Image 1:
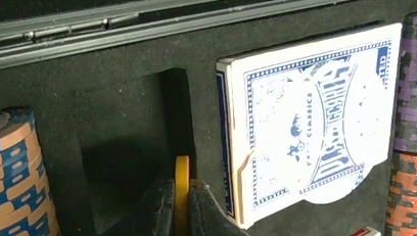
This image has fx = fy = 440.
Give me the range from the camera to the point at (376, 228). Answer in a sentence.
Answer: The camera sees the point at (376, 228) at a depth of 23.7 centimetres.
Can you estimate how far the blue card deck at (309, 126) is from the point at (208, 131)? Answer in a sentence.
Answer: Taking depth into account, the point at (208, 131) and the blue card deck at (309, 126) are 4.2 centimetres apart.
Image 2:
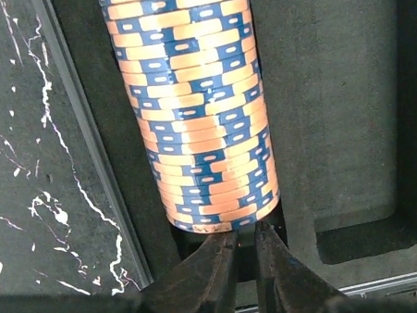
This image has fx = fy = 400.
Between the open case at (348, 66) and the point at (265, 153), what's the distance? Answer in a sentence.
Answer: As the crow flies, the open case at (348, 66) to the point at (265, 153) is 4.9 centimetres.
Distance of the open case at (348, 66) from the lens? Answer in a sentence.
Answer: The depth of the open case at (348, 66) is 14.0 centimetres.
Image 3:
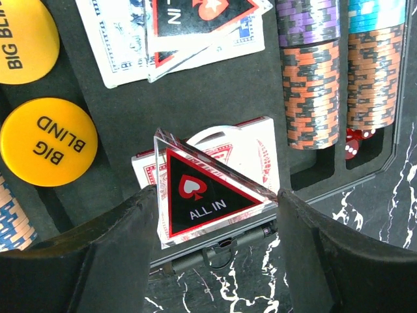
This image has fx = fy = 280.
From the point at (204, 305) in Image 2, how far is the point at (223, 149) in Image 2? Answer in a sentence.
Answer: Between the point at (204, 305) in Image 2 and the point at (223, 149) in Image 2, the distance is 5.1 centimetres.
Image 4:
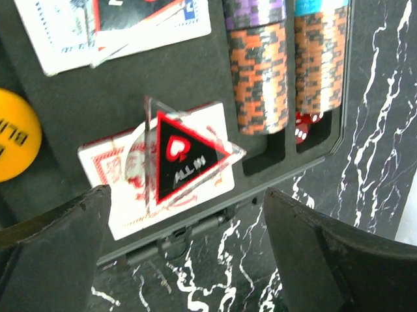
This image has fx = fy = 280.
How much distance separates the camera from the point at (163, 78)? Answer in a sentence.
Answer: From where the picture was taken, the point at (163, 78) is about 15.9 centimetres away.
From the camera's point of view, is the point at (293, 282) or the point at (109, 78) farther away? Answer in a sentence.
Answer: Ranking the point at (109, 78) and the point at (293, 282) by depth, the farther comes out as the point at (109, 78).
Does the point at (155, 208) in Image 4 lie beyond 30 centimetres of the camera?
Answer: No
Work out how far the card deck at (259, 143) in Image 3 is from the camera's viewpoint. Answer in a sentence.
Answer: The card deck at (259, 143) in Image 3 appears at a camera distance of 17.8 centimetres.
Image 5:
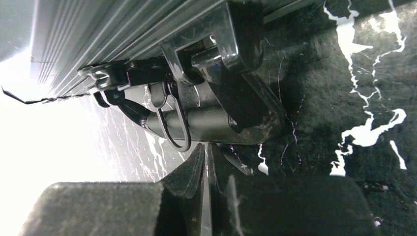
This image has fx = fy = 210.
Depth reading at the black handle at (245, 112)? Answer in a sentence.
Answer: The z-distance from the camera to the black handle at (245, 112) is 9.7 centimetres.
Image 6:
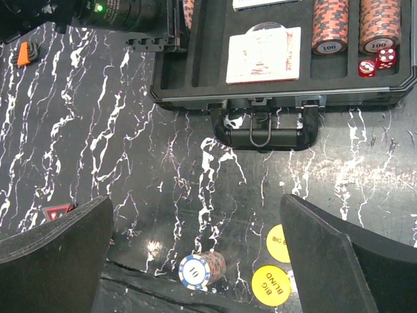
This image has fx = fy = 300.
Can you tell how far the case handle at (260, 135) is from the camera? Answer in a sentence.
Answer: In camera coordinates, the case handle at (260, 135) has a depth of 39.6 centimetres.
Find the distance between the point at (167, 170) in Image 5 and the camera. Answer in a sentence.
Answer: From the lens, the point at (167, 170) in Image 5 is about 22.2 centimetres away.
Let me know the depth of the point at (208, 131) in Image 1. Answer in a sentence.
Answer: By my estimate, the point at (208, 131) in Image 1 is 15.8 centimetres from the camera.
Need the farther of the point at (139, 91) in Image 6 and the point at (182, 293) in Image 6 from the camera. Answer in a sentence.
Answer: In terms of distance to the camera, between the point at (139, 91) in Image 6 and the point at (182, 293) in Image 6 the larger belongs to the point at (139, 91) in Image 6.
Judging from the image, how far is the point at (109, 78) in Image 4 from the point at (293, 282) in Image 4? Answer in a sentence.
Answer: The actual distance between the point at (109, 78) in Image 4 and the point at (293, 282) in Image 4 is close to 12.9 centimetres.
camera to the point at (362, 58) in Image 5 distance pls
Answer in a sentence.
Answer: The point at (362, 58) in Image 5 lies at roughly 7.8 centimetres from the camera.
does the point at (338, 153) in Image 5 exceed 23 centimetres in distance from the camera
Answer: No
